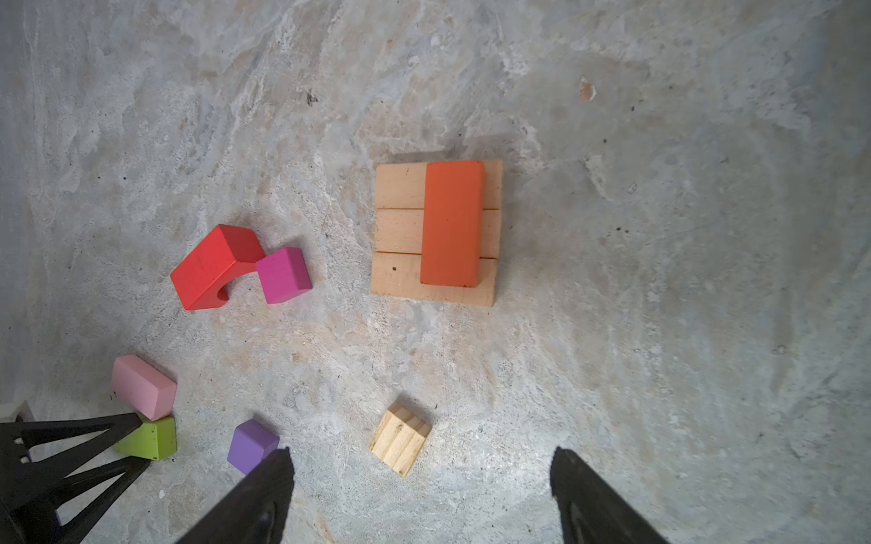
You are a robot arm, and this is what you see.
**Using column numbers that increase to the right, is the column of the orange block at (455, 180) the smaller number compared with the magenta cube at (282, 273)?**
No.

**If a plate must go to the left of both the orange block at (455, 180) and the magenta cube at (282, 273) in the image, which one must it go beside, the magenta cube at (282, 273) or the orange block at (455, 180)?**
The magenta cube.

